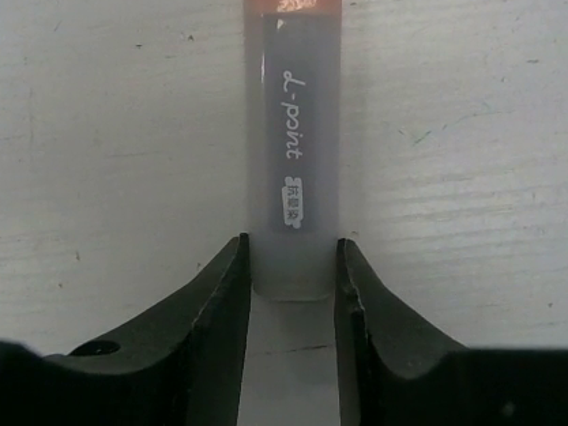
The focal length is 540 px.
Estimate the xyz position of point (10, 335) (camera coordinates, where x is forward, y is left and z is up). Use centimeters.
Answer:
(16.3, 8.1, -3.6)

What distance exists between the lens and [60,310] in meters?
0.160

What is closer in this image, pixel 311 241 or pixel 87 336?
pixel 311 241

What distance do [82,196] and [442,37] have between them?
4.18 inches

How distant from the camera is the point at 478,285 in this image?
5.88 inches

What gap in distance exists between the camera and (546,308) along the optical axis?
0.150 meters

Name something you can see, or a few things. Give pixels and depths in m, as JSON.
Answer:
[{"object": "counter", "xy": [535, 132], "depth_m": 0.138}, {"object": "orange-tipped marker", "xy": [292, 105], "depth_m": 0.129}]

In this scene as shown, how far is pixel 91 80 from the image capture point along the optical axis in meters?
0.143

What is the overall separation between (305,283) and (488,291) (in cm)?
5.3

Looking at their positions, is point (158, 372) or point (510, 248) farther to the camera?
point (510, 248)

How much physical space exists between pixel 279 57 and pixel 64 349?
0.107 meters

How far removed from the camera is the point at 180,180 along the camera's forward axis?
0.148 metres

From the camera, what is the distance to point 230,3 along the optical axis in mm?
136

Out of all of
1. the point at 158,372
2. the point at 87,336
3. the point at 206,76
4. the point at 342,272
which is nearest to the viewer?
the point at 158,372

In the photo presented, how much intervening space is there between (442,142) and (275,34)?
0.052 metres

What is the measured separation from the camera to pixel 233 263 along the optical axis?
0.403 feet

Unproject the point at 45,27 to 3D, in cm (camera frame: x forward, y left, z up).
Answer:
(14.1, 6.2, 4.8)

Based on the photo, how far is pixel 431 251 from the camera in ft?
0.485
